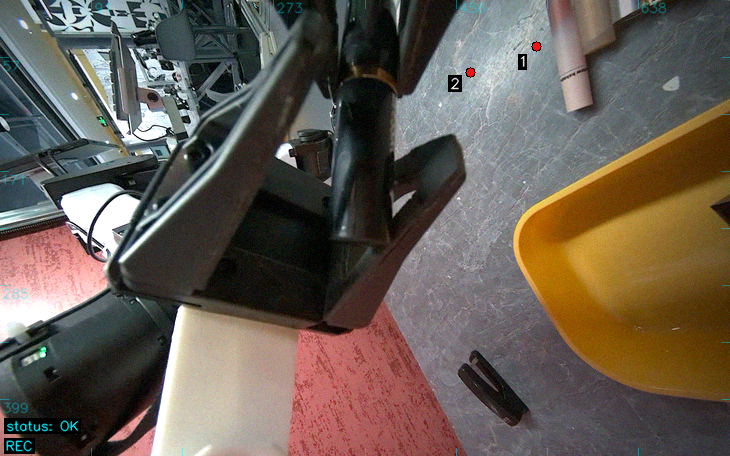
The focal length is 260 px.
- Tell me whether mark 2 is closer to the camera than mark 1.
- nope
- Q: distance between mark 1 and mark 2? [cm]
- ~7.2 centimetres
